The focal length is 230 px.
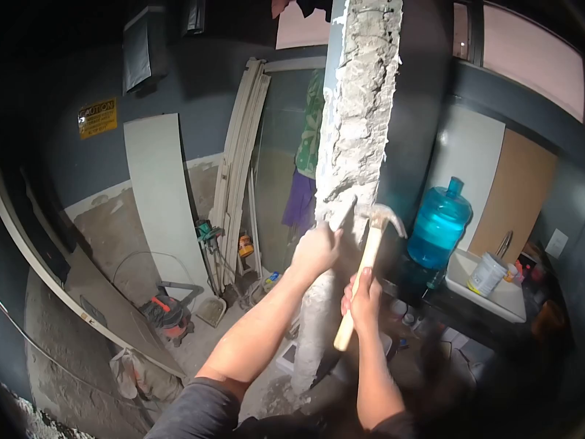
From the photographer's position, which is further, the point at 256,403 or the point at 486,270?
the point at 256,403

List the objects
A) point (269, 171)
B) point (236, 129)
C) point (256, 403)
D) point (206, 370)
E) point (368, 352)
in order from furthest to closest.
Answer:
point (269, 171) → point (236, 129) → point (256, 403) → point (368, 352) → point (206, 370)

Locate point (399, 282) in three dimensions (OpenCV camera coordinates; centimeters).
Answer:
(55.6, 32.4, 104.5)

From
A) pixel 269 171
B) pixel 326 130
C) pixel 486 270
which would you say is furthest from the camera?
pixel 269 171

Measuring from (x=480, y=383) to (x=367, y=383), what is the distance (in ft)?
5.461

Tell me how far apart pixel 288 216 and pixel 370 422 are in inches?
57.83

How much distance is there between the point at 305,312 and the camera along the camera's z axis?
0.763m

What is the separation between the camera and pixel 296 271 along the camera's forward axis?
15.50 inches

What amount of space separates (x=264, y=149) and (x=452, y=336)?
2.351 meters

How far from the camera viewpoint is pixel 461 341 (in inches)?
46.24

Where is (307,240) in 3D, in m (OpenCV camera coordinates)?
(0.028, 0.040, 0.429)

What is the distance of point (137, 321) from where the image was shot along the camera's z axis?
129.2 centimetres

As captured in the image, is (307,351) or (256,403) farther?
(256,403)

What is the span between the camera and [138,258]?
151.0 centimetres

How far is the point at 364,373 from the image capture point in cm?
34.7

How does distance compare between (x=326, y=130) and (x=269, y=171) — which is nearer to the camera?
(x=326, y=130)

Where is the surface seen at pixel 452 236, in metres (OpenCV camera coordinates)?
(0.789, 0.072, 0.902)

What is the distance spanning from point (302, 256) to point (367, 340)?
206mm

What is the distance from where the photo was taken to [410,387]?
129.3 centimetres

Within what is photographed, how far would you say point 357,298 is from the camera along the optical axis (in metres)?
0.389

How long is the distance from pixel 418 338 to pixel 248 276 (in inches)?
71.49

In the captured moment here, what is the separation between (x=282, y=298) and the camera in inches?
14.28

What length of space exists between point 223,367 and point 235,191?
68.54 inches
